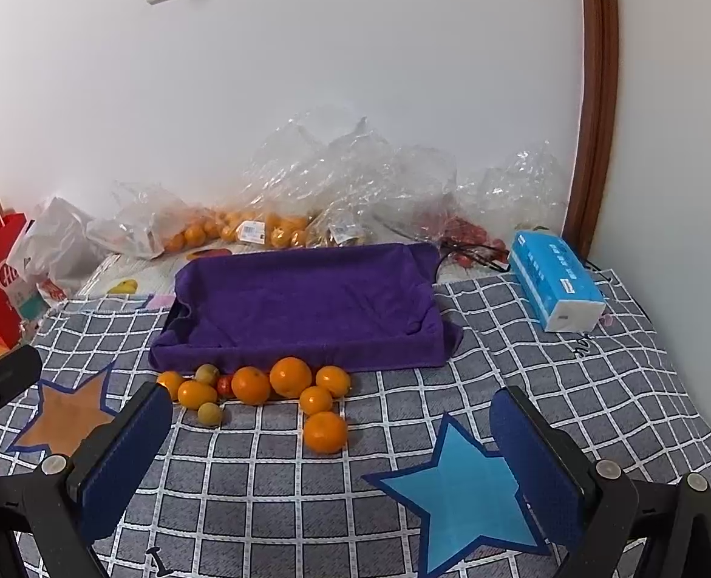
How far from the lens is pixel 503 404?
107 millimetres

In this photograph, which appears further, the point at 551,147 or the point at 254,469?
the point at 551,147

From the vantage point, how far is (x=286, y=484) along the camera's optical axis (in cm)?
29.1

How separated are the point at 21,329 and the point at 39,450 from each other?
1.756 feet

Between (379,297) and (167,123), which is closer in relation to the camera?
(379,297)

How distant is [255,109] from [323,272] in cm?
32.7

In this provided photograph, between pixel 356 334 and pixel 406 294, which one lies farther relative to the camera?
pixel 406 294

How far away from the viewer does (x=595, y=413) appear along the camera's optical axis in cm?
32.9

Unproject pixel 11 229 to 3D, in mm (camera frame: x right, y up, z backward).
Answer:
(-832, 141, -612)

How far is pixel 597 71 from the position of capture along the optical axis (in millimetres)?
503

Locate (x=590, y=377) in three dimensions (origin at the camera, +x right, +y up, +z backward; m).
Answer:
(0.278, -0.105, -0.369)

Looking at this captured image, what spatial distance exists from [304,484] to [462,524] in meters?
0.14

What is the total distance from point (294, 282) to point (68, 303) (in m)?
0.40

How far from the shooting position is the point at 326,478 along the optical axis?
0.974ft

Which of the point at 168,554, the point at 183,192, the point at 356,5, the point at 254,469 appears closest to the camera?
the point at 168,554

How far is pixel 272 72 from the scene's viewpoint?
564 mm

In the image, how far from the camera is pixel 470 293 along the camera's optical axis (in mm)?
510

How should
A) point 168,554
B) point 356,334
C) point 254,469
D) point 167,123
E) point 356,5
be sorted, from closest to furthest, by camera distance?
point 168,554 < point 254,469 < point 356,334 < point 356,5 < point 167,123

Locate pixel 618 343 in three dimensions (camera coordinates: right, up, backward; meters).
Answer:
(0.355, -0.074, -0.408)

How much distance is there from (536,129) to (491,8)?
247 mm

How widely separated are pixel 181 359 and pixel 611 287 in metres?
0.65

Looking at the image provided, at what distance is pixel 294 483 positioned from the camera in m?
0.29

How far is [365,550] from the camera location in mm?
246
